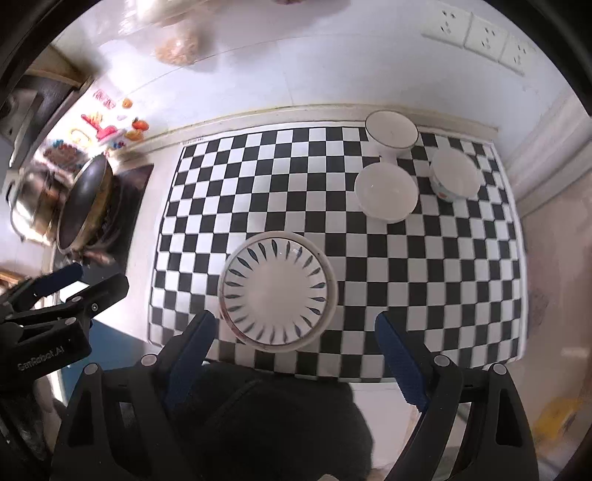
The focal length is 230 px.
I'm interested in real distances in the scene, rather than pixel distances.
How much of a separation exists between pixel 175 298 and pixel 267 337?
25.8 cm

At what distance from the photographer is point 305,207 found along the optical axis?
0.478 meters

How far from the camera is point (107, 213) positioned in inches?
19.92

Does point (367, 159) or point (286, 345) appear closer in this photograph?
point (286, 345)

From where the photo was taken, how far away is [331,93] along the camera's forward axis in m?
0.450

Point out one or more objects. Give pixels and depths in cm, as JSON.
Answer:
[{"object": "checkered mat", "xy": [259, 185], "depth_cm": 51.0}]

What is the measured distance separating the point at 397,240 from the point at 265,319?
0.303 m

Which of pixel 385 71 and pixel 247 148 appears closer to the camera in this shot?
pixel 385 71

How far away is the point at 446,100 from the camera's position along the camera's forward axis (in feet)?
1.262

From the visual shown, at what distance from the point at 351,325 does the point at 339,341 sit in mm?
38

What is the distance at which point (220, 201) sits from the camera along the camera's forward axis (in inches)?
20.43

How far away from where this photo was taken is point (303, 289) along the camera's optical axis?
16.48 inches

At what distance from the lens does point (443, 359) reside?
0.226ft

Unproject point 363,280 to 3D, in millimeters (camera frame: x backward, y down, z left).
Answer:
(-425, 53, -128)

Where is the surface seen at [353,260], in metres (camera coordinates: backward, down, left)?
(-0.437, 0.015, -0.108)

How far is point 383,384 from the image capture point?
1.221 feet

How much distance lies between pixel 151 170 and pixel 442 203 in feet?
2.734
